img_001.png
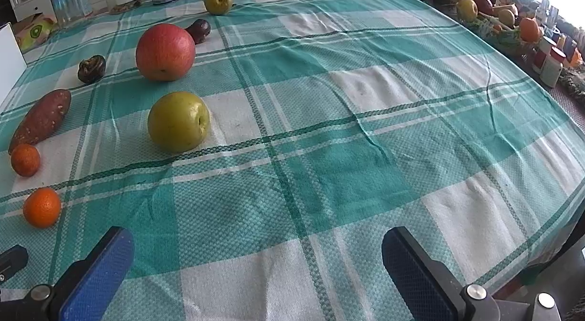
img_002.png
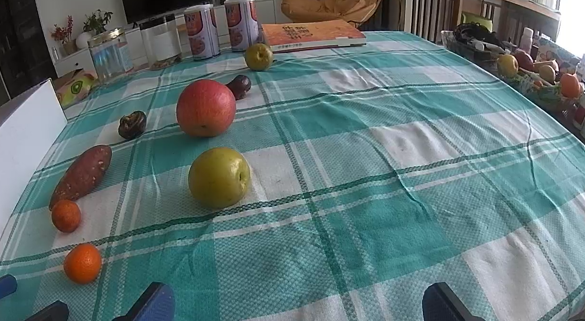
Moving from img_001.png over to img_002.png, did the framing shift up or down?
Up

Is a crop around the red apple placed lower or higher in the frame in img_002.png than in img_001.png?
Lower

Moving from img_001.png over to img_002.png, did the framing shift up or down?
Up

